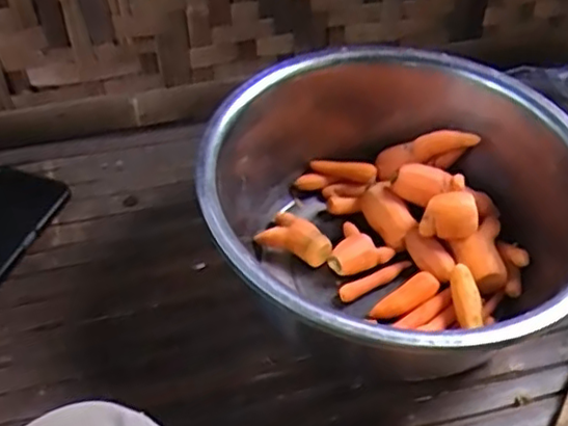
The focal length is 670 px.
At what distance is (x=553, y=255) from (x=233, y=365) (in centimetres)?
27.8

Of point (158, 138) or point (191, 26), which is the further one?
point (158, 138)

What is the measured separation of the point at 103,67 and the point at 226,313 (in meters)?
0.271

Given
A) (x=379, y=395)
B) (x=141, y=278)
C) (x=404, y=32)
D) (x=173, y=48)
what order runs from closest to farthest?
1. (x=379, y=395)
2. (x=141, y=278)
3. (x=173, y=48)
4. (x=404, y=32)

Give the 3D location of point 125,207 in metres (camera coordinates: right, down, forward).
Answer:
(-0.151, -0.005, 0.645)

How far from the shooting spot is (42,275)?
58.8 cm

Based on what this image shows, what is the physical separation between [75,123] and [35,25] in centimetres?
10.1

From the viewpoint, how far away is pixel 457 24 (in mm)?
739

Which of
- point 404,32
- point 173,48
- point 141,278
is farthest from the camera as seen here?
point 404,32

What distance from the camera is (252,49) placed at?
685mm

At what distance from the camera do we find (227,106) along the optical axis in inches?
21.98

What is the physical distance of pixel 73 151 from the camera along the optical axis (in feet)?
2.245

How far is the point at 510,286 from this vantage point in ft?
1.871

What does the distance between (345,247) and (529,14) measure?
1.251 ft

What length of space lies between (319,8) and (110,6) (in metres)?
0.203

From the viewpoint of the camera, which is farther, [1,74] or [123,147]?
[123,147]

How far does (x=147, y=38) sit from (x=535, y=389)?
1.508ft

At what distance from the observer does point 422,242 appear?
58.4 centimetres

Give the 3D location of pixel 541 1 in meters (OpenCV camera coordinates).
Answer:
(0.289, -0.237, 0.747)

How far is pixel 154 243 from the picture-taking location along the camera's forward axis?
61.5 centimetres

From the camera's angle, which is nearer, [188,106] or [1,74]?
[1,74]

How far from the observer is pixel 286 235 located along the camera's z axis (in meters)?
0.594

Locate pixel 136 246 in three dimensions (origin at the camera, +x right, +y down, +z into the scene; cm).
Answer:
(-13.3, 3.1, 61.4)
